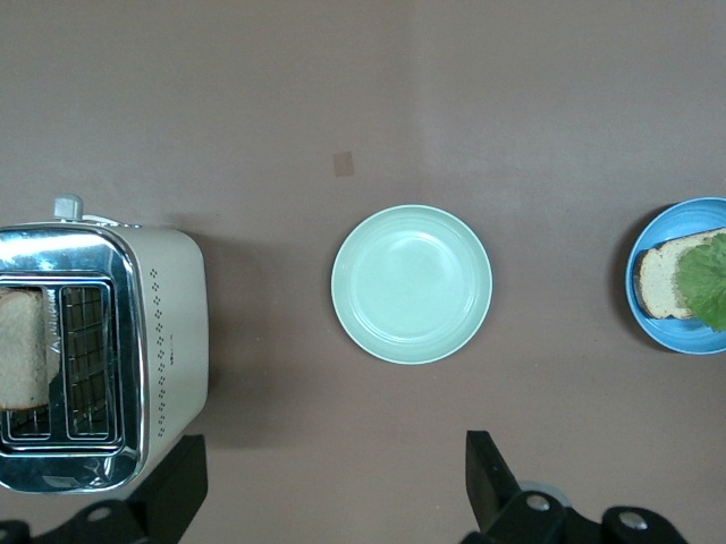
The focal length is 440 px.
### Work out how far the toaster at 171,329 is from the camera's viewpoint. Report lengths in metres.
0.448

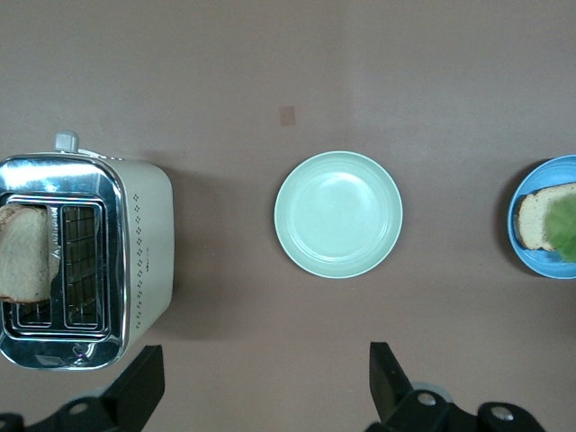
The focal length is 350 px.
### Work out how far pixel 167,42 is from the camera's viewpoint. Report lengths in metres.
0.532

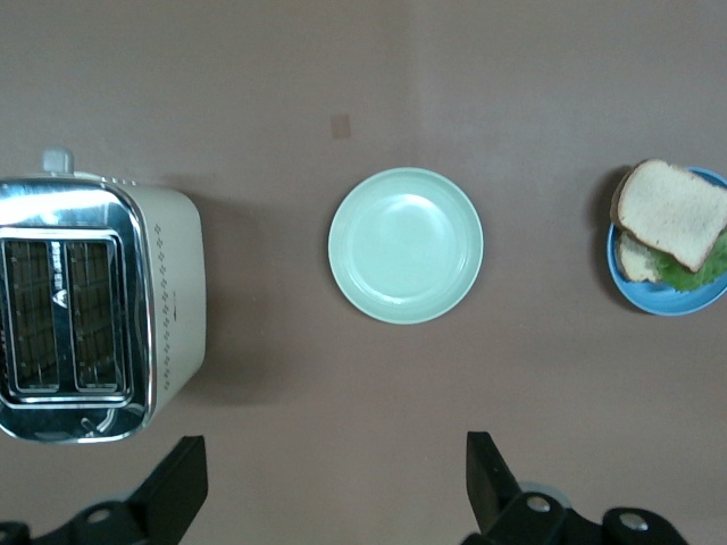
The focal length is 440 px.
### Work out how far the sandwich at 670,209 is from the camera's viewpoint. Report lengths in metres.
0.559

